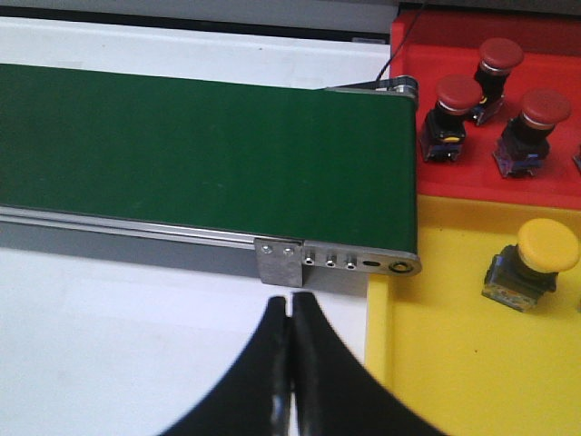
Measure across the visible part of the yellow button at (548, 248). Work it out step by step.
Actual size: about 3.7 cm
Edges: (546, 219), (550, 272)
Size in the image = sqrt((550 - 546)^2 + (272 - 219)^2) = 53 px
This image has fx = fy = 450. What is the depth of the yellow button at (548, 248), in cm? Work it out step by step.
Distance = focal length * actual size / size in the image = 450 * 3.7 / 53 = 31.4 cm
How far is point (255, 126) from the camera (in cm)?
36.5
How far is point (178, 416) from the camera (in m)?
0.31
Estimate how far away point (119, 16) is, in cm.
56.5
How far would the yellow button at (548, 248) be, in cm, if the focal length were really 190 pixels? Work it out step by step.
Distance = focal length * actual size / size in the image = 190 * 3.7 / 53 = 13.3 cm
